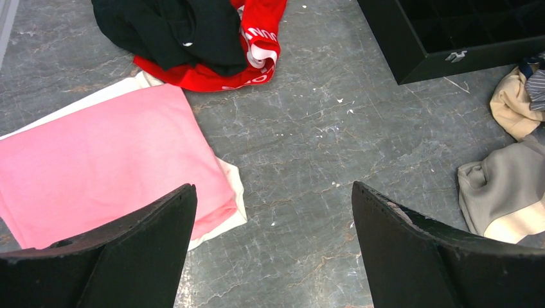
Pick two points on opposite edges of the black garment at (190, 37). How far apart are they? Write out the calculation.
Physical size ≈ 19.8 cm
Endpoints: (108, 37), (239, 37)
Size in pixels = 239 - 108 = 131 px
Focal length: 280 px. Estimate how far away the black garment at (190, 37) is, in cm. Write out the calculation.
Depth = focal length * physical size / size in pixels = 280 * 19.8 / 131 = 42.3 cm
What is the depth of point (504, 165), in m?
0.41
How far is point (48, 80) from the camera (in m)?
0.39
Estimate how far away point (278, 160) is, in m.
0.41
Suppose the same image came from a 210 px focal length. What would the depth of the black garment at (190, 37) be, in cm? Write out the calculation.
Depth = focal length * physical size / size in pixels = 210 * 19.8 / 131 = 31.7 cm
